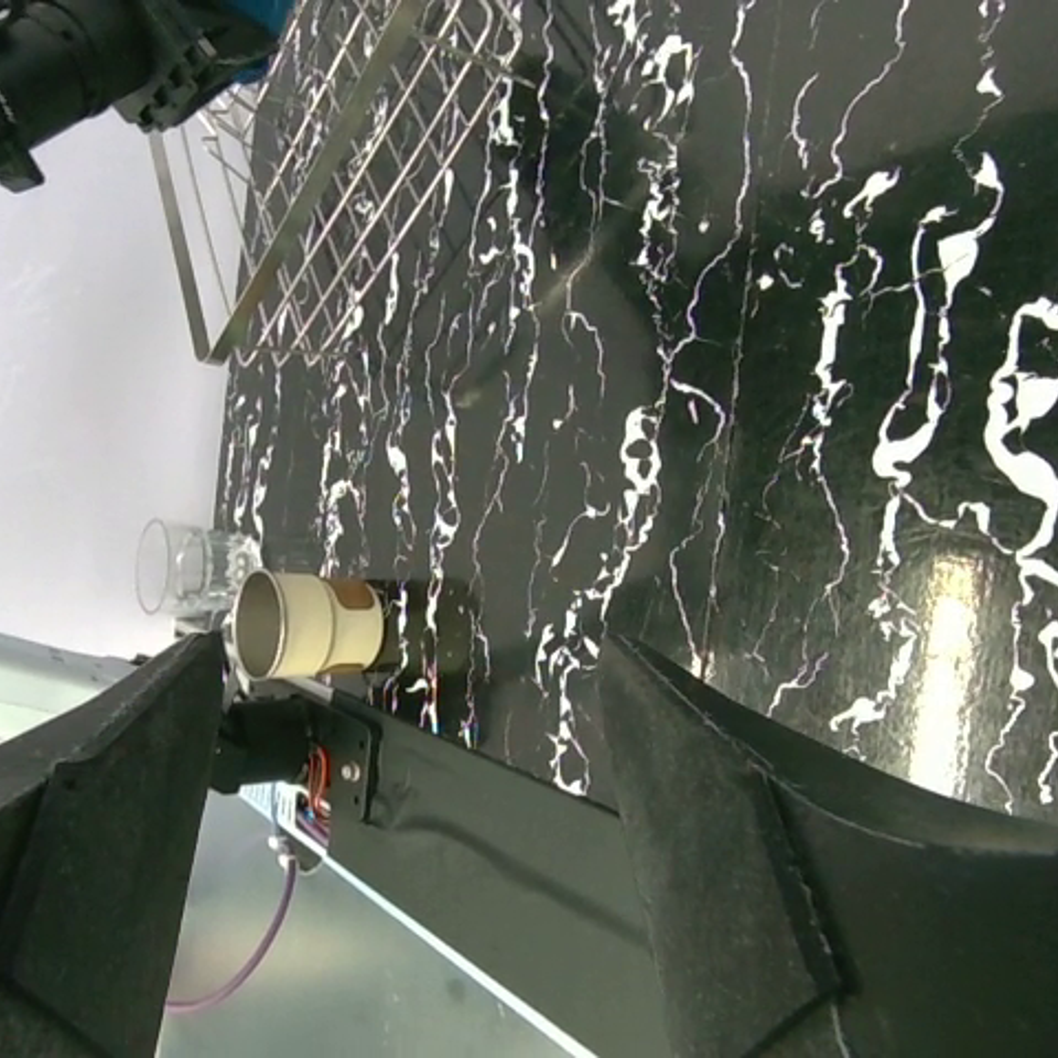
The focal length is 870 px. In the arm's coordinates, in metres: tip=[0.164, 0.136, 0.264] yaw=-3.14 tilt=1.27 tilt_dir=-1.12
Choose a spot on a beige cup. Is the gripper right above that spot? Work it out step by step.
Beige cup: at (300, 622)
Where the gripper would land: (1013, 664)
Error right in the picture ≈ -0.387 m
Error up in the picture ≈ 0.037 m
Picture right, in the arm's axes = (cos(yaw), sin(yaw)) = (cos(-3.14), sin(-3.14)) = (-1.000, -0.002)
Picture up, in the arm's axes = (-sin(yaw), cos(yaw)) = (0.002, -1.000)
Move = error right * picture right + error up * picture up = -0.387 * (-1.000, -0.002) + 0.037 * (0.002, -1.000) = (0.387, -0.036) m
Target = tip + move = (0.164, 0.136) + (0.387, -0.036) = (0.551, 0.100) m
Length of the move = sqrt(0.387^2 + (-0.036)^2) = 0.389 m
Lined up (within 0.02 m)? 0.389 >= 0.02, so no
